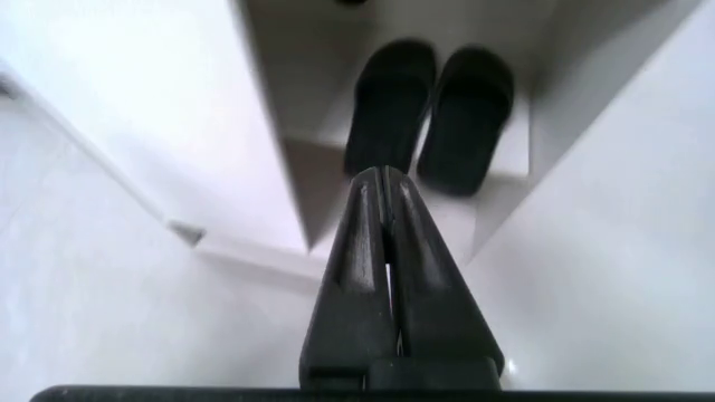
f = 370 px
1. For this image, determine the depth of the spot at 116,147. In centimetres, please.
Roughly 36.8 centimetres from the viewpoint.
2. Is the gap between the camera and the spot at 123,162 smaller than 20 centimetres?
nope
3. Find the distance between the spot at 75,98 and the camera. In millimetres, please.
About 306 millimetres.
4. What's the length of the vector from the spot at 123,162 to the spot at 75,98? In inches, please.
About 3.9 inches, straight-line.
